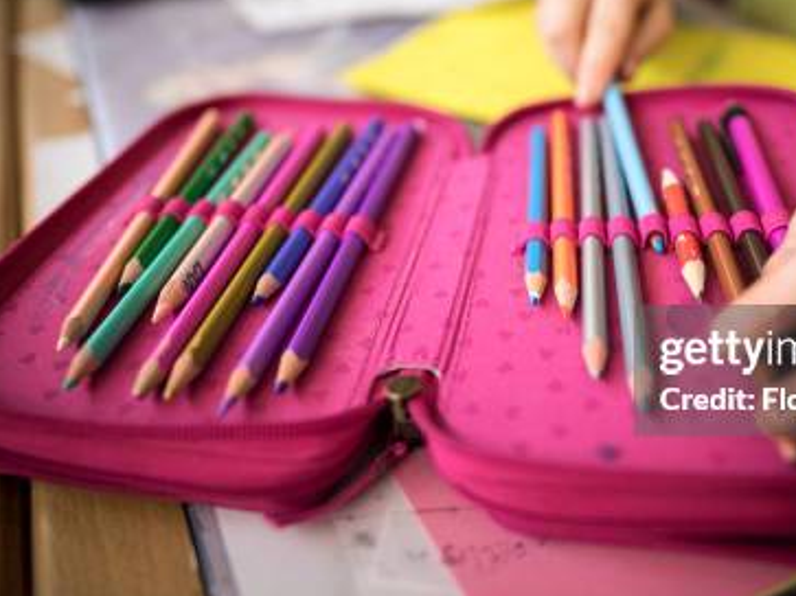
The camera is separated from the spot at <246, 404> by 254 mm.
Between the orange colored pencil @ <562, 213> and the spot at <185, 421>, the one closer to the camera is the spot at <185, 421>.
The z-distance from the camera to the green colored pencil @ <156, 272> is 288 mm.
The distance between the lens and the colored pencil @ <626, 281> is 277 mm.
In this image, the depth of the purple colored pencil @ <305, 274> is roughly 292 mm.
